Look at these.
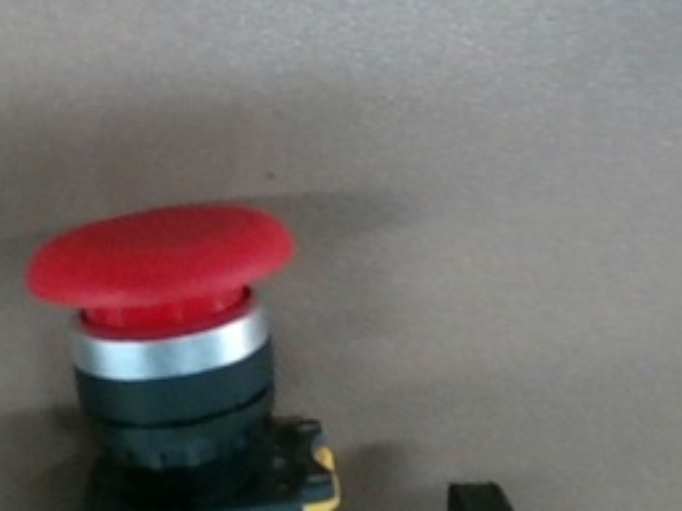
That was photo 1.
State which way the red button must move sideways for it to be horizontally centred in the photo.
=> right
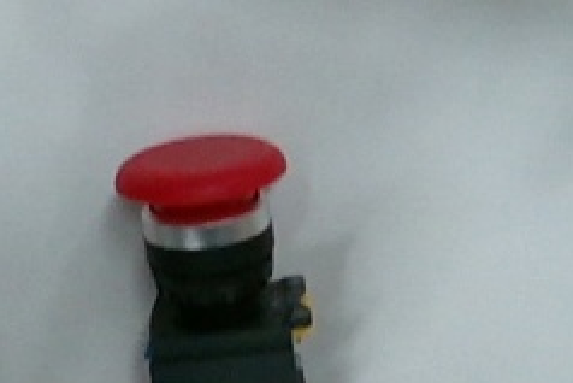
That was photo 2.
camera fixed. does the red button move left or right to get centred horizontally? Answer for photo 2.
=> right
